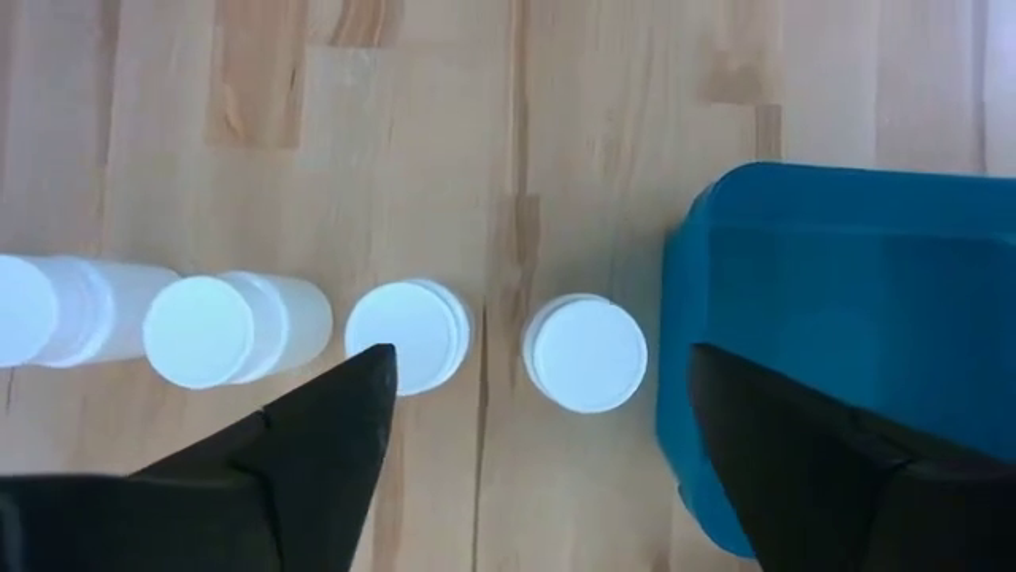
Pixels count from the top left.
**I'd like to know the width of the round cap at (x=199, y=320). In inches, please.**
around 1.4 in

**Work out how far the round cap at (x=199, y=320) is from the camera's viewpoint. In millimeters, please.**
around 163 mm

